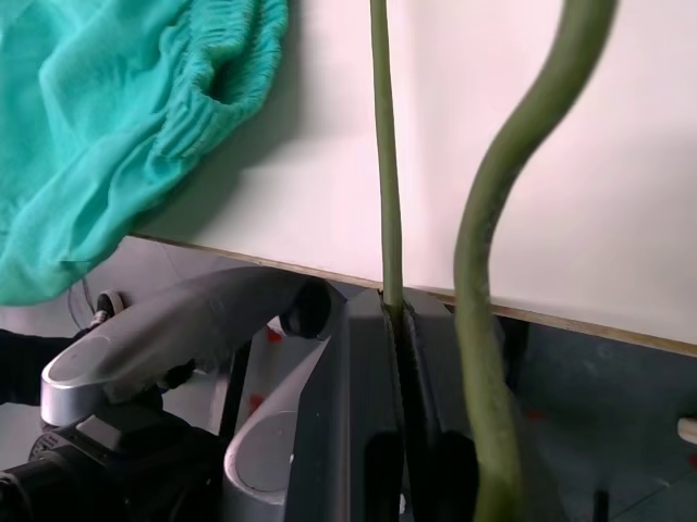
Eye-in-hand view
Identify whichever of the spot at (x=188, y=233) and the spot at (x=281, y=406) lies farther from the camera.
the spot at (x=281, y=406)
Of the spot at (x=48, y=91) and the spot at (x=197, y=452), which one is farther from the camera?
the spot at (x=197, y=452)
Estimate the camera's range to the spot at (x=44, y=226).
6.3 inches
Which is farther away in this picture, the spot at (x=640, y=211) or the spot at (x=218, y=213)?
the spot at (x=218, y=213)
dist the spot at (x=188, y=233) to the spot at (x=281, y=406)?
8.3 inches
